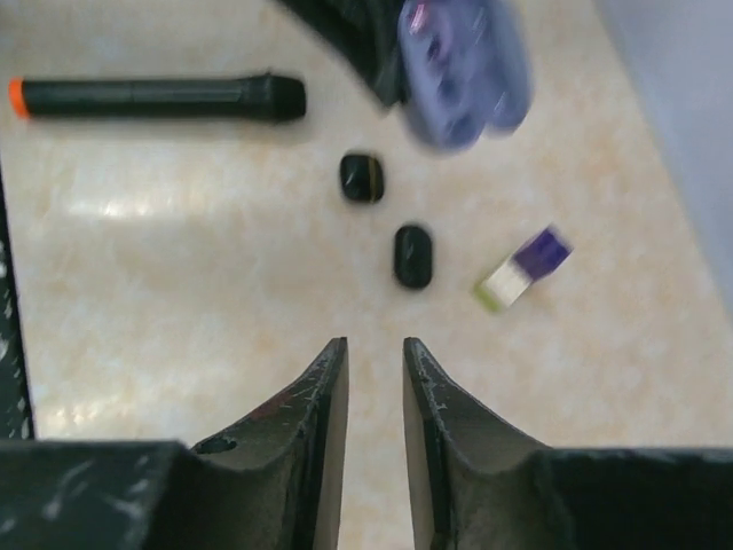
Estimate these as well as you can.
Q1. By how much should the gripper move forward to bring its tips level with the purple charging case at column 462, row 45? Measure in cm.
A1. 11.7

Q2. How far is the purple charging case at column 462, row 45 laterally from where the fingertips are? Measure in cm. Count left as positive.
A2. -3.3

